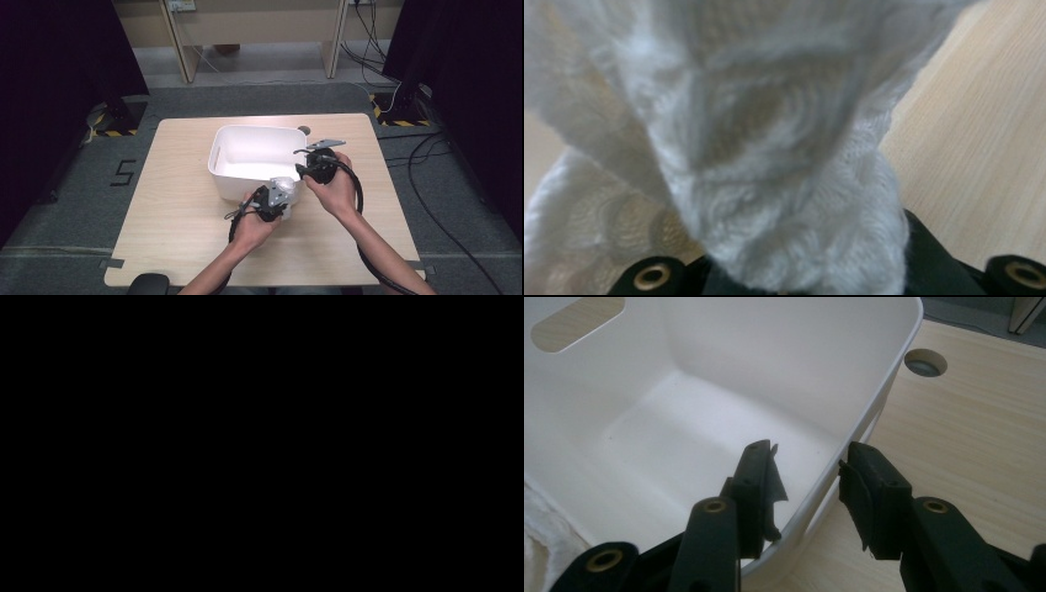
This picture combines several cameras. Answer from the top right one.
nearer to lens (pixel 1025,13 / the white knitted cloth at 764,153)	the white knitted cloth at 764,153
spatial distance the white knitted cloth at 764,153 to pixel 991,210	0.145m
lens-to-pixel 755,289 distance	0.059m
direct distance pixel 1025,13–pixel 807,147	0.255m
